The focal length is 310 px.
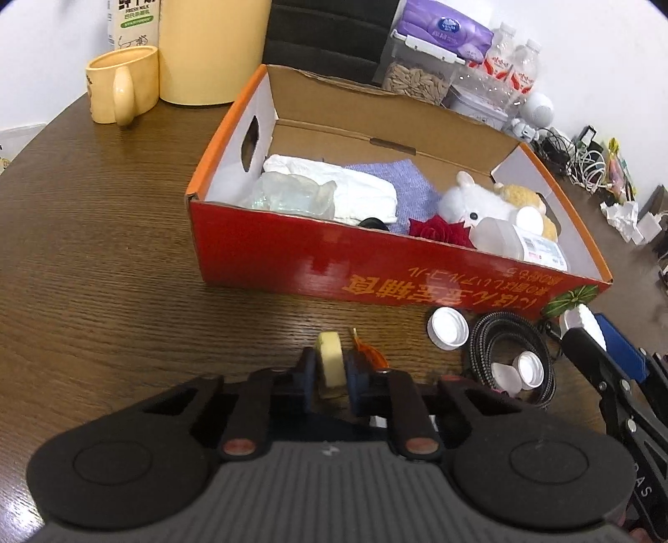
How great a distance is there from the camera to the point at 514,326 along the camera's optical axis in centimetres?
21.7

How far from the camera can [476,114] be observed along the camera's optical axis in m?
0.432

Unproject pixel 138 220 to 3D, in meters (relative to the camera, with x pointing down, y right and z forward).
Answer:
(-0.045, -0.149, 0.205)

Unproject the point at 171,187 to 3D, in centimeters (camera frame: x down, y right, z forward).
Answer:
(-7.8, -13.6, 23.2)

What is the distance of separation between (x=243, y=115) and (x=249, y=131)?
0.061 feet

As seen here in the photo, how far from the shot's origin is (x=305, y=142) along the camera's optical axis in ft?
1.006

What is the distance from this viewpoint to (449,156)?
0.355m

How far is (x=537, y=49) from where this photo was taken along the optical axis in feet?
1.244

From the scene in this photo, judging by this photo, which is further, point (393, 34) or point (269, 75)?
point (393, 34)

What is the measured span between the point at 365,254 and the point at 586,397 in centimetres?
26.2

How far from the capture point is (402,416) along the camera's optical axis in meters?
0.072

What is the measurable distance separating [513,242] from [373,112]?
0.220 m

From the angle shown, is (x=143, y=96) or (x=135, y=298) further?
(x=143, y=96)

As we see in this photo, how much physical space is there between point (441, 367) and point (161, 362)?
174 mm

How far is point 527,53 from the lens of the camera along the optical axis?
39.4 cm

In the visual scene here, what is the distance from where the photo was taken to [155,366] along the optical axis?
0.151 m

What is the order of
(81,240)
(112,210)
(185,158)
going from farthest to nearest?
(185,158) > (112,210) > (81,240)

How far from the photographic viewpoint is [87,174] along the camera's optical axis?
0.220m

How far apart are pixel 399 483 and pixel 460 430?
1.18 inches

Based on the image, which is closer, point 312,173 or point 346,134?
point 312,173

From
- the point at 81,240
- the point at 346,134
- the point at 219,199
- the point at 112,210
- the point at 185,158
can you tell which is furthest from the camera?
the point at 346,134

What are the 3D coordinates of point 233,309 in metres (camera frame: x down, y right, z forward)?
(0.018, -0.060, 0.184)

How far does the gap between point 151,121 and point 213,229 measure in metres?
0.262
